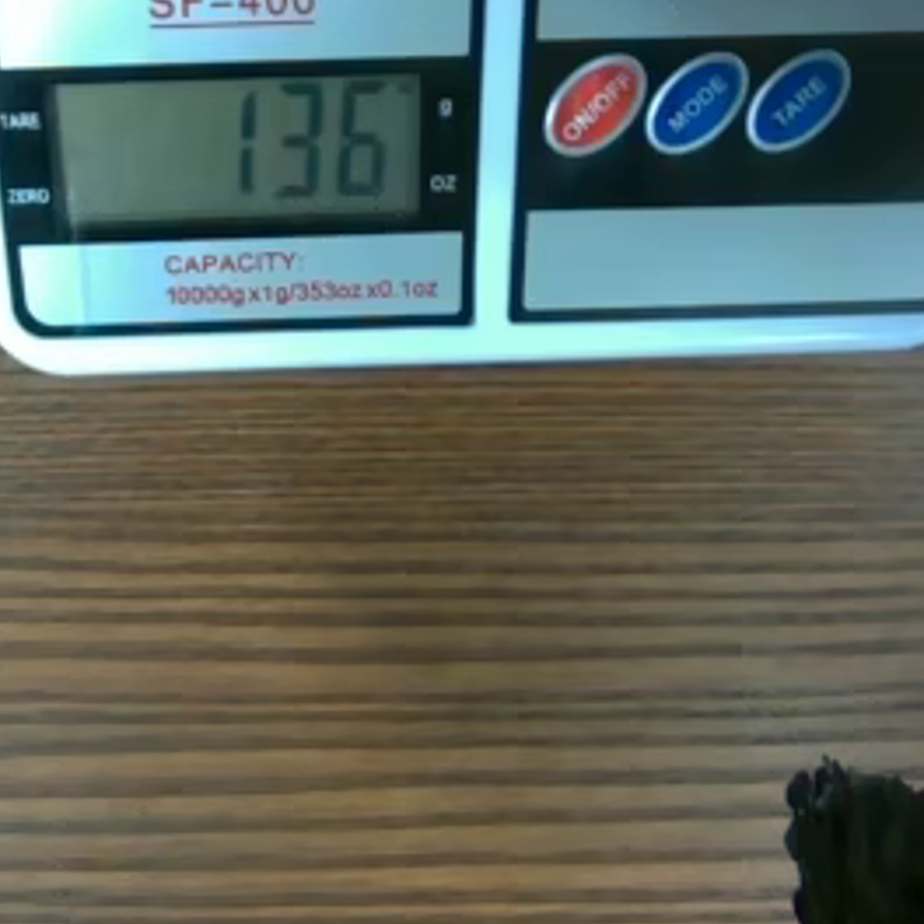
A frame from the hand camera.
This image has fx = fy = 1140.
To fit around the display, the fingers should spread 0.7 inches.
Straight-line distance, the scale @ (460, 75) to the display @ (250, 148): 1.2 inches.
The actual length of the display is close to 2.0 inches.
